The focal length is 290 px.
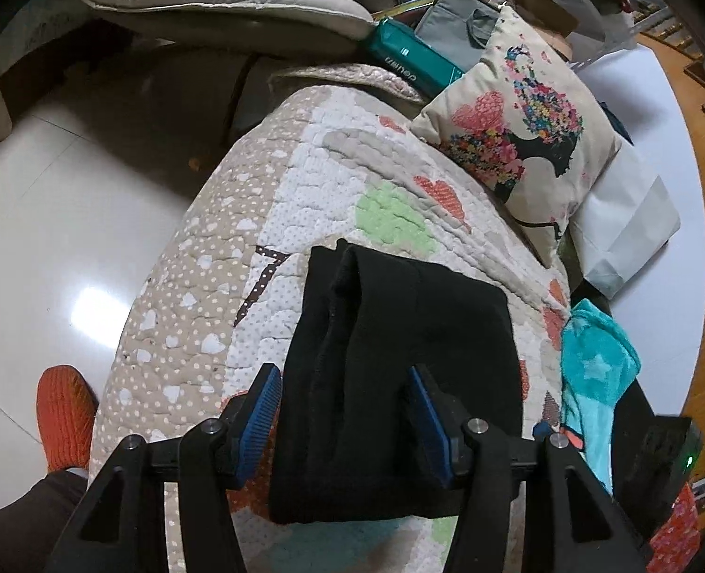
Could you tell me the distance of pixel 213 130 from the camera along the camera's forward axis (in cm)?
54.2

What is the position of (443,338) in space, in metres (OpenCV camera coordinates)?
(0.053, 0.030, 0.160)

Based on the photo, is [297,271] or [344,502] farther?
[297,271]

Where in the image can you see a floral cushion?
[524,119]

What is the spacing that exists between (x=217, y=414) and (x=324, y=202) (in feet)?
0.59

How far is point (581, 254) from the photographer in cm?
51.9

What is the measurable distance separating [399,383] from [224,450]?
89mm

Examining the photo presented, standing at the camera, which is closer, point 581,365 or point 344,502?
point 344,502

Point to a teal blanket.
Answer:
(594, 367)

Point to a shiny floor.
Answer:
[65,241]

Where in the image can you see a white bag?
(627, 231)

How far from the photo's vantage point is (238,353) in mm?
160

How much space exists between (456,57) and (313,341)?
28.34 inches

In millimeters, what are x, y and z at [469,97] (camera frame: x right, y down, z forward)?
(176, -283, 337)

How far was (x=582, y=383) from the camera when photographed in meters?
0.35

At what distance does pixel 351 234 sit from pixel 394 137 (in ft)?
0.62

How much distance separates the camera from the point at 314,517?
0.11m

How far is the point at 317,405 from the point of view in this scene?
0.13 m

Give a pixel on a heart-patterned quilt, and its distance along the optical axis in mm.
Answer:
(346, 184), 257 mm

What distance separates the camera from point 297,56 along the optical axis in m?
0.33

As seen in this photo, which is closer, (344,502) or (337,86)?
(344,502)

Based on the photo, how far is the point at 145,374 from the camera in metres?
0.14
